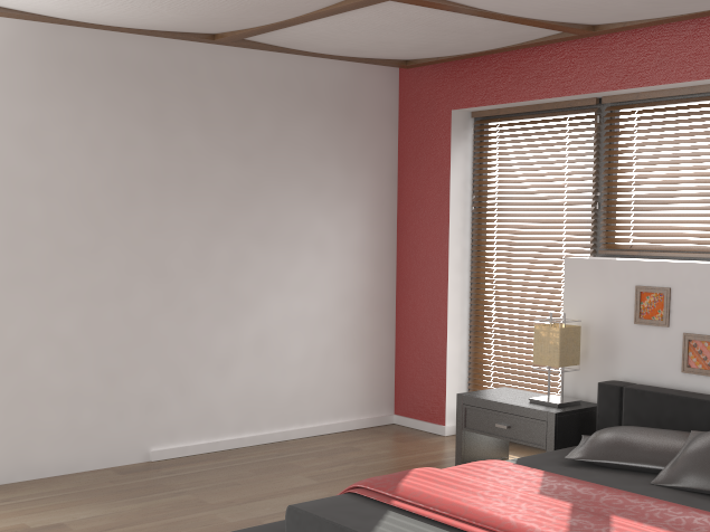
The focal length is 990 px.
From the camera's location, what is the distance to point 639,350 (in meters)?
5.25

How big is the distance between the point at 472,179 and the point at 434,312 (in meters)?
0.90

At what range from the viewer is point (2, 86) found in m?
5.04

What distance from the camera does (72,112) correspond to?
529cm

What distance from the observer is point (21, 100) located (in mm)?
5108

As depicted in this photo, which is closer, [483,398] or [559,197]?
[483,398]

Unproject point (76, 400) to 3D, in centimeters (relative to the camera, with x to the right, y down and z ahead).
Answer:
(-153, 74, 535)

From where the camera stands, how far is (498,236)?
6368 millimetres

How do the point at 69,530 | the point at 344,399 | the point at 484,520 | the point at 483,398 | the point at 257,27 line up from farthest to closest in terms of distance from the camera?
the point at 344,399
the point at 483,398
the point at 257,27
the point at 69,530
the point at 484,520

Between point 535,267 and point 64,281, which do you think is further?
point 535,267

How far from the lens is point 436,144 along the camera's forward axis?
6.51 meters

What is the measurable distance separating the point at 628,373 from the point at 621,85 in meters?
1.54

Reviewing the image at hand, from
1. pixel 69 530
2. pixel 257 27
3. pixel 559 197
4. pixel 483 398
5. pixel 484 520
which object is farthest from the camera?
pixel 559 197

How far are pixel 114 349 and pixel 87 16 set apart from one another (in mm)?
1847

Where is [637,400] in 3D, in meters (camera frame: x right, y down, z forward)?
(1.42, 0.68, 5.03)

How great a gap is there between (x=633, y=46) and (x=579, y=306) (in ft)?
4.61

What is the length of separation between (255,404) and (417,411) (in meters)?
1.20

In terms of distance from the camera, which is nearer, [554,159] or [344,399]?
[554,159]

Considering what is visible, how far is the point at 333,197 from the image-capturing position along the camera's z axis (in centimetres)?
646

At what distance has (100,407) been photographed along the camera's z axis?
5445 mm

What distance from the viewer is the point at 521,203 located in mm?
6206

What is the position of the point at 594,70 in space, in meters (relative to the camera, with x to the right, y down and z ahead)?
(1.30, -1.06, 5.56)

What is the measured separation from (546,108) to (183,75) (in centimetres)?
214
